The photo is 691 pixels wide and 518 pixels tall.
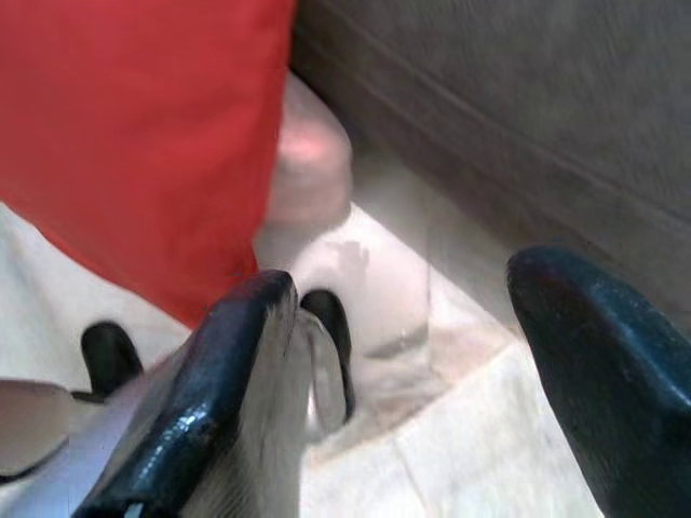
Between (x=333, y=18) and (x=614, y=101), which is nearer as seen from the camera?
(x=614, y=101)

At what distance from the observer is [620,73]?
0.19 m

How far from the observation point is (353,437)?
639 millimetres

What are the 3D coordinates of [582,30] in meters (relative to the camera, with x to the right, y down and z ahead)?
(0.101, -0.095, 0.185)

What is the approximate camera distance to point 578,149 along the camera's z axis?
0.699 feet

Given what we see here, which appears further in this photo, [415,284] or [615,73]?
[415,284]

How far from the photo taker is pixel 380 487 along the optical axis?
64.2cm

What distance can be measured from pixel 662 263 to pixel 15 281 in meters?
0.77

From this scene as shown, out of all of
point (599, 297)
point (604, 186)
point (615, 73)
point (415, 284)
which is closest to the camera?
point (599, 297)

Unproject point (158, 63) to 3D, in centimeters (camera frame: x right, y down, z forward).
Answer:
(-7.6, -7.7, 17.6)

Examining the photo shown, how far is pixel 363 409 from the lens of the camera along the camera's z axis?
638 millimetres

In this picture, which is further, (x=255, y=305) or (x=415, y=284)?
(x=415, y=284)

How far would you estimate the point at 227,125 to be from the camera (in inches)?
8.13

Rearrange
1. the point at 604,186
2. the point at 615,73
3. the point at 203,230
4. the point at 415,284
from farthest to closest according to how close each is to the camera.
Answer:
the point at 415,284 > the point at 203,230 > the point at 604,186 > the point at 615,73

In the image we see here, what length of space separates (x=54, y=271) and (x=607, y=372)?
0.74 meters

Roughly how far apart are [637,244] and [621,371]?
0.679 feet

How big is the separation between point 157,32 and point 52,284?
60.6 cm

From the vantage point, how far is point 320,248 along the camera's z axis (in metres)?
0.63

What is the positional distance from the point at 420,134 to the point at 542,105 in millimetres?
77

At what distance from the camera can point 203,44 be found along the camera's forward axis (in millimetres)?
172

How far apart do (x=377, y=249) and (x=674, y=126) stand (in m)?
0.45

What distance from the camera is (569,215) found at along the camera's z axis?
0.24 metres

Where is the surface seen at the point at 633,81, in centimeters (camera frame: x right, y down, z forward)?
(12.5, -7.5, 18.8)
